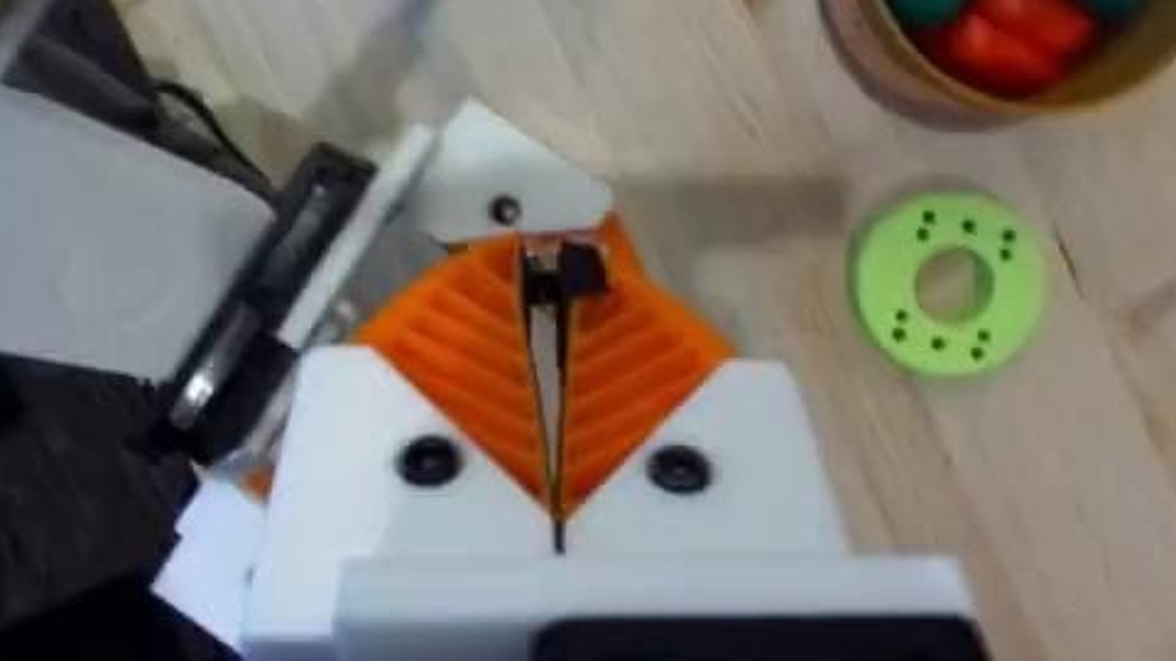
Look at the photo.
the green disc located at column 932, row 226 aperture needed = 0.090 m.
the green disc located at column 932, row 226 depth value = 0.425 m.
